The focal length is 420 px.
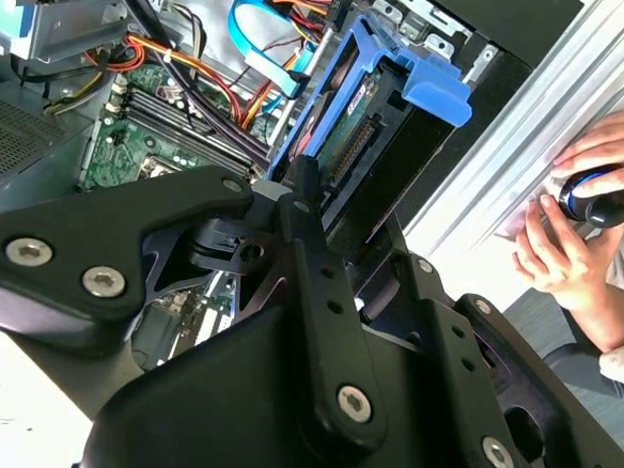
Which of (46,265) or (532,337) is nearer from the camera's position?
(46,265)

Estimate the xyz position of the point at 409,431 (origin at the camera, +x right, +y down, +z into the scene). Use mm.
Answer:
(17, 34, 74)

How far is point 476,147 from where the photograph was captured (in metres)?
0.428

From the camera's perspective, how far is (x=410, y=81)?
0.374 ft

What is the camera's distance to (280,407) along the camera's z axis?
6.7cm

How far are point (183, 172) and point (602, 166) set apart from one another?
426mm

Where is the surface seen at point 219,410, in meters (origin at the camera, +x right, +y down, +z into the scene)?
(-0.013, 0.026, 0.062)

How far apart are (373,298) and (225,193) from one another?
0.057 m

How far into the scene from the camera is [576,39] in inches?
14.61

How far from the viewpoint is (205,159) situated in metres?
0.427

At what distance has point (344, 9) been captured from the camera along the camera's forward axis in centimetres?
21.2

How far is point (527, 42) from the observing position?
21.4 centimetres

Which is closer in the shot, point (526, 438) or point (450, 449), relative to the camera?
point (450, 449)

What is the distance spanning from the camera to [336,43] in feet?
0.790

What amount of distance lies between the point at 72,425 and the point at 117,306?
1.8 cm

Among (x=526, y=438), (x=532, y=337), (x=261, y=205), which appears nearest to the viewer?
(x=526, y=438)

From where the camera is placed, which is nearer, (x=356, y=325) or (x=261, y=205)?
(x=356, y=325)

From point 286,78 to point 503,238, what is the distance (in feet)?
1.207

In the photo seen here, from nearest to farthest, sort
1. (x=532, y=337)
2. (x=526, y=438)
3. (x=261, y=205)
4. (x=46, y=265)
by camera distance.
1. (x=46, y=265)
2. (x=526, y=438)
3. (x=261, y=205)
4. (x=532, y=337)

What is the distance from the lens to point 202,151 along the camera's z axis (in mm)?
418

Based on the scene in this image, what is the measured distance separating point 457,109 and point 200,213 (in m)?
0.074

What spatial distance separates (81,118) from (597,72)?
1.623 ft

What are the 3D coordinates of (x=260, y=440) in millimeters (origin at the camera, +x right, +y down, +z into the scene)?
(-7, 30, 61)
